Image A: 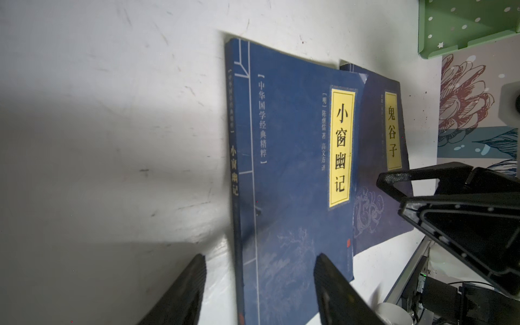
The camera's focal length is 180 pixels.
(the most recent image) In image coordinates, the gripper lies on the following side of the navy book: left.
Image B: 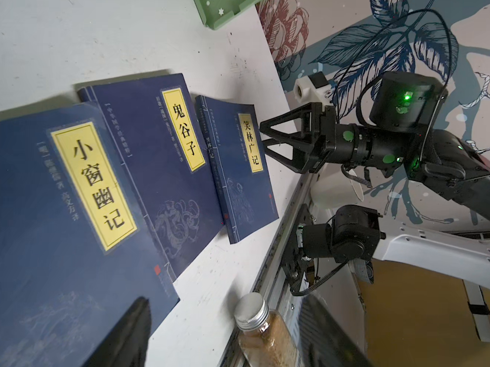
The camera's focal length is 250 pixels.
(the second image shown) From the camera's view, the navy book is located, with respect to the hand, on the left.
